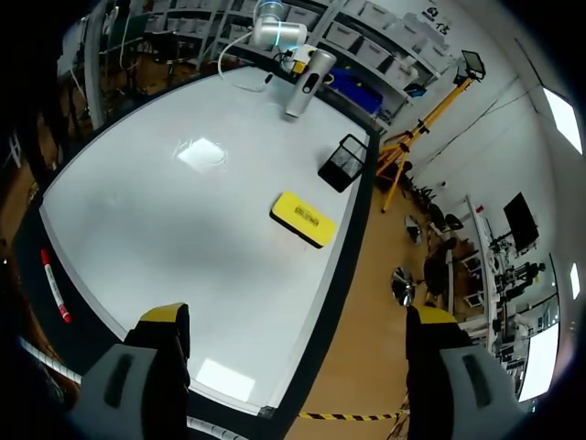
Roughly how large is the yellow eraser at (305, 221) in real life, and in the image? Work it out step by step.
True span ≈ 11.2 cm
Edge pixels: (276, 201), (331, 238)
Span in pixels = √((331 − 276)² + (238 − 201)²) = 66 px
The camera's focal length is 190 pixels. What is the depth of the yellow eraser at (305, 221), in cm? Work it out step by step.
Distance = focal length × true span ÷ span in pixels = 190 × 11.2 ÷ 66 = 32.2 cm
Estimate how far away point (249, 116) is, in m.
0.424
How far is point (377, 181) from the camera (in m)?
2.022
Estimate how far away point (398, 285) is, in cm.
143.8
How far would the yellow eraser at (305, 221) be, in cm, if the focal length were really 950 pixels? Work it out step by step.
Distance = focal length × true span ÷ span in pixels = 950 × 11.2 ÷ 66 = 161.2 cm
